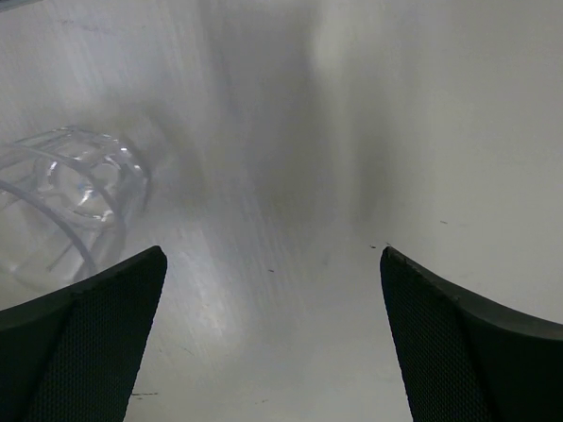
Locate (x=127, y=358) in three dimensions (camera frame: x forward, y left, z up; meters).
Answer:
(0.113, 0.047, -0.045)

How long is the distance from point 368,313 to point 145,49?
21.5 cm

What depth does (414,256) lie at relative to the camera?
0.789 feet

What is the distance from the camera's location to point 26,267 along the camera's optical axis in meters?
0.238

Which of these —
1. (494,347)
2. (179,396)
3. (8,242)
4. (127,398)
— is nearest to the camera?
(494,347)

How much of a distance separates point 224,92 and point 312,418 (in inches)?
10.68

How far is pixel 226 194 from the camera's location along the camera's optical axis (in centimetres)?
21.8

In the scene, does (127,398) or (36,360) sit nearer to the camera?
(36,360)

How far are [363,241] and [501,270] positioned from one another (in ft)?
0.327

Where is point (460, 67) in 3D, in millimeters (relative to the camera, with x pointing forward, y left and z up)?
(189, -93, 74)

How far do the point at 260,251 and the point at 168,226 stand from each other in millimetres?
58

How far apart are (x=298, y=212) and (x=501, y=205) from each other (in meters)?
0.125

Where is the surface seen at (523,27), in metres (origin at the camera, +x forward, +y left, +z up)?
(0.182, -0.121, 0.092)

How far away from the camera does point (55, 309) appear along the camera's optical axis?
0.279 feet

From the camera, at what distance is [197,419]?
30.9 cm

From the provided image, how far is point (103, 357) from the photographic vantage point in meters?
0.099

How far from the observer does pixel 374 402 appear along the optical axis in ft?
0.997

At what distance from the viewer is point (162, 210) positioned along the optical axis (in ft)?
0.727

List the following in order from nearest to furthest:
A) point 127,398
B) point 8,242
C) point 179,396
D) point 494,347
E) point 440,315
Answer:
point 494,347 → point 440,315 → point 127,398 → point 8,242 → point 179,396

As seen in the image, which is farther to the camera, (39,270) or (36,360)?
(39,270)

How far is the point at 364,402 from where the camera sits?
0.996 feet

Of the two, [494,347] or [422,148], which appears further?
[422,148]
